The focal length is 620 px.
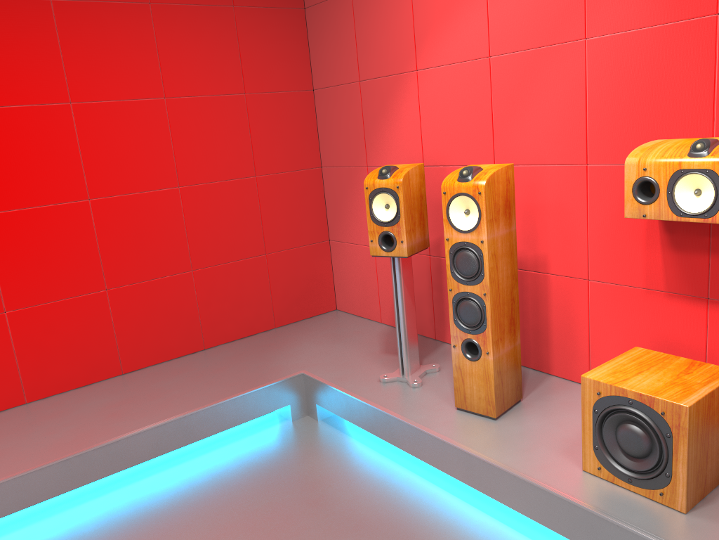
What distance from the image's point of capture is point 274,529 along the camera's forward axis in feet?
8.00

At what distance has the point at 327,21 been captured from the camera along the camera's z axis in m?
3.80

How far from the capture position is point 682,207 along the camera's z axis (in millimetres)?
2104

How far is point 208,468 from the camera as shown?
2.93 metres

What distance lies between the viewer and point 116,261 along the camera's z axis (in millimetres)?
3446

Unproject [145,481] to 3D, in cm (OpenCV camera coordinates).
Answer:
(-99, 98, 287)

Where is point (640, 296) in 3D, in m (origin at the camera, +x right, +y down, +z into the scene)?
(1.14, 0.11, 2.54)

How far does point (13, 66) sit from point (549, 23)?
252 centimetres

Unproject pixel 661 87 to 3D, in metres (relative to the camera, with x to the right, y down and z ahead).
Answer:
(1.11, -0.67, 2.30)

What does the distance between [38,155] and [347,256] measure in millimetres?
1911

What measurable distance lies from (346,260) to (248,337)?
82 cm

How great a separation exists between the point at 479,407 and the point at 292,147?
2.17 metres

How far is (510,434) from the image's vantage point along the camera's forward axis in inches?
97.8

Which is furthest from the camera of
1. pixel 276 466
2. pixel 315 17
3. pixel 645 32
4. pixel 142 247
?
pixel 315 17

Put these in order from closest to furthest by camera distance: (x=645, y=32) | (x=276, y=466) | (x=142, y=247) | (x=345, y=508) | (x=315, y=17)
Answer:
1. (x=645, y=32)
2. (x=345, y=508)
3. (x=276, y=466)
4. (x=142, y=247)
5. (x=315, y=17)

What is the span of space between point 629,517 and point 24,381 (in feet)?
9.51

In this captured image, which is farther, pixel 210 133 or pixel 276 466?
pixel 210 133

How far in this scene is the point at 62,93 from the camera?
3.18 m

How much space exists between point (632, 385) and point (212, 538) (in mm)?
1650

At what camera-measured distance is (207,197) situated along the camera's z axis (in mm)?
3720

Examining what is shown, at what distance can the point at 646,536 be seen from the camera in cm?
183

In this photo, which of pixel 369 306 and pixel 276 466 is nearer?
pixel 276 466

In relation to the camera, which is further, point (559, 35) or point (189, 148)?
point (189, 148)
